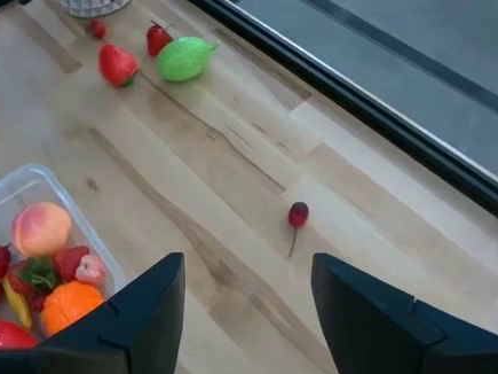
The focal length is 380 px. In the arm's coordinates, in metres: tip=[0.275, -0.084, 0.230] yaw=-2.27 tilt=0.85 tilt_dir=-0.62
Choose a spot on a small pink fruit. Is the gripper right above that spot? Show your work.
Small pink fruit: at (42, 223)
Going straight down, the gripper lands at: (260, 357)
Error right in the picture ≈ -0.195 m
Error up in the picture ≈ 0.111 m
Picture right, in the arm's axes = (cos(yaw), sin(yaw)) = (cos(-2.27), sin(-2.27)) = (-0.644, -0.765)
Picture up, in the arm's axes = (-sin(yaw), cos(yaw)) = (0.765, -0.644)
Move = error right * picture right + error up * picture up = -0.195 * (-0.644, -0.765) + 0.111 * (0.765, -0.644) = (0.210, 0.078) m
Goal = tip + move = (0.275, -0.084) + (0.210, 0.078) = (0.485, -0.006) m
Distance to move = sqrt(0.210^2 + 0.078^2) = 0.224 m
Lined up (within 0.02 m)? 0.224 >= 0.02, so no
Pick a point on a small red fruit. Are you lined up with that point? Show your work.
Small red fruit: at (159, 38)
Going straight down, the gripper lands at: (260, 357)
Error right in the picture ≈ -0.112 m
Error up in the picture ≈ 0.377 m
Picture right, in the arm's axes = (cos(yaw), sin(yaw)) = (cos(-2.27), sin(-2.27)) = (-0.644, -0.765)
Picture up, in the arm's axes = (-sin(yaw), cos(yaw)) = (0.765, -0.644)
Move = error right * picture right + error up * picture up = -0.112 * (-0.644, -0.765) + 0.377 * (0.765, -0.644) = (0.361, -0.157) m
Goal = tip + move = (0.275, -0.084) + (0.361, -0.157) = (0.636, -0.241) m
Distance to move = sqrt(0.361^2 + (-0.157)^2) = 0.394 m
Lined up (within 0.02 m)? 0.394 >= 0.02, so no
